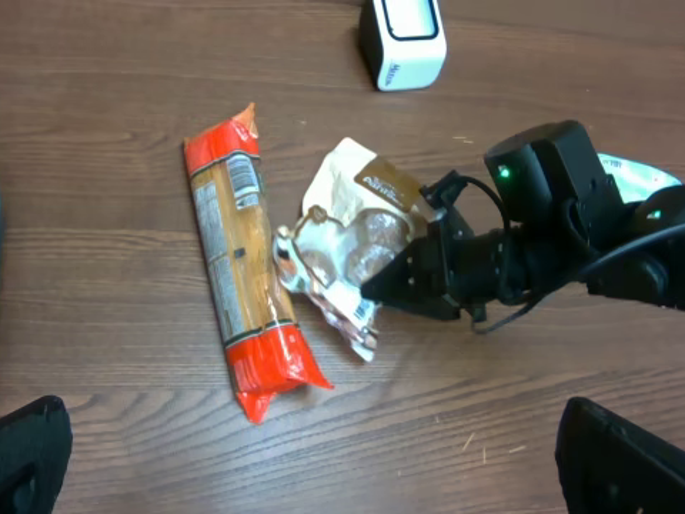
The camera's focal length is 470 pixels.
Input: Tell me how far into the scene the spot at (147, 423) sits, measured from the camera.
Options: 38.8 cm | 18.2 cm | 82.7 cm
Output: 38.8 cm
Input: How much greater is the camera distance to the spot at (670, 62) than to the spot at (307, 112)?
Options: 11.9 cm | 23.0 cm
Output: 23.0 cm
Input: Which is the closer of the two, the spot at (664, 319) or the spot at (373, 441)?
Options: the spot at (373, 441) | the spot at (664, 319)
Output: the spot at (373, 441)
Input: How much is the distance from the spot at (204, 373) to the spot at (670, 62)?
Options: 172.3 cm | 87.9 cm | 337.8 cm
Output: 87.9 cm
